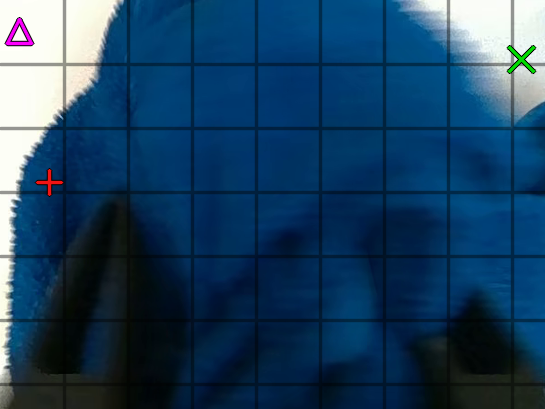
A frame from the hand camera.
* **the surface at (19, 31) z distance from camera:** 17.6 centimetres
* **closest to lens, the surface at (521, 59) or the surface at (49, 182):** The surface at (49, 182)
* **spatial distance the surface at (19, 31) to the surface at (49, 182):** 9.0 centimetres
